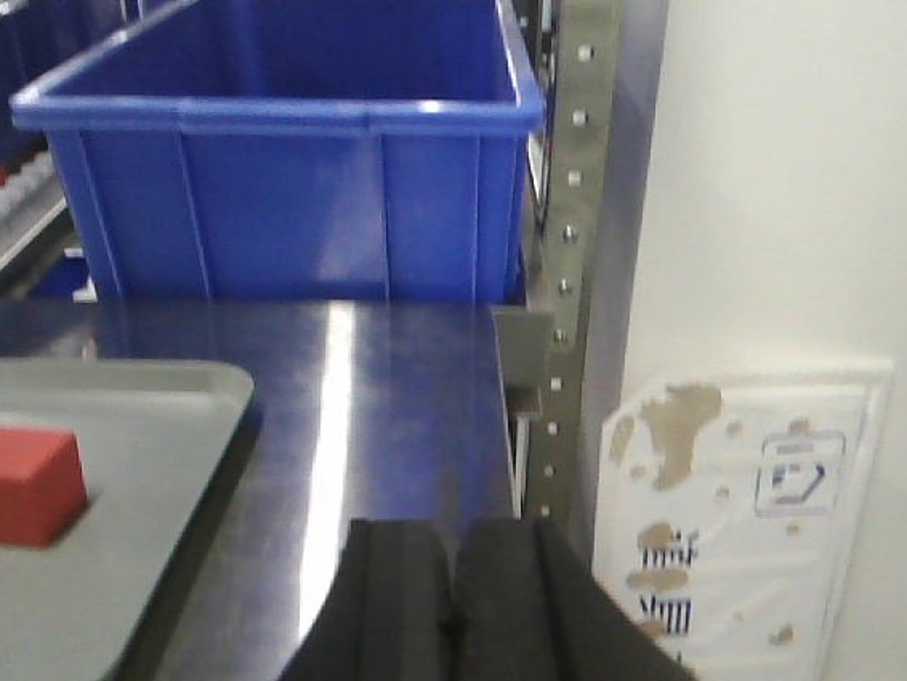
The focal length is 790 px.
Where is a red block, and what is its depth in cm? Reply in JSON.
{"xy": [15, 484], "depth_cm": 30.7}
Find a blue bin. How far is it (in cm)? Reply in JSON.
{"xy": [253, 148], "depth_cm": 53.4}
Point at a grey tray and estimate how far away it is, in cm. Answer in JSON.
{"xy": [37, 624], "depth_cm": 28.5}
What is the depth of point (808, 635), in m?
1.00
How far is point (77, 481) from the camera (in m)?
0.34
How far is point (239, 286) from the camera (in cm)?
59.7
